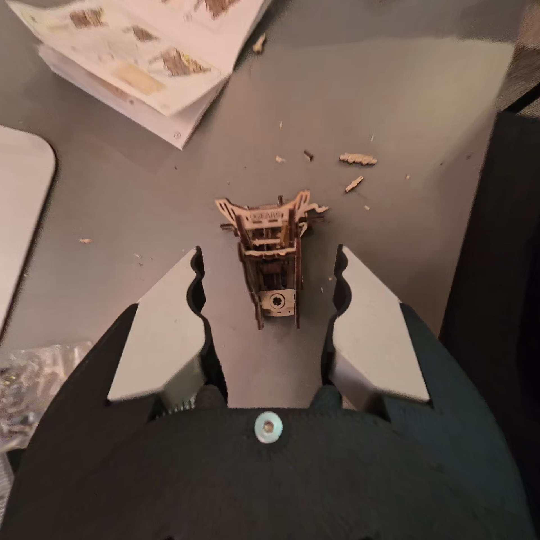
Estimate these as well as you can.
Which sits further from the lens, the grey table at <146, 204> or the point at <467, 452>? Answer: grey table at <146, 204>
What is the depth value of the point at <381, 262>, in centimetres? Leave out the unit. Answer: 20.3
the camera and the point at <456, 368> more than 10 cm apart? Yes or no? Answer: no
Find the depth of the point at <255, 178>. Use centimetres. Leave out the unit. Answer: 21.3
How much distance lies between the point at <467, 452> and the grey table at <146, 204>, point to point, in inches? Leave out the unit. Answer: 10.0
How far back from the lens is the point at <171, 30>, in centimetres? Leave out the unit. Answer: 21.5
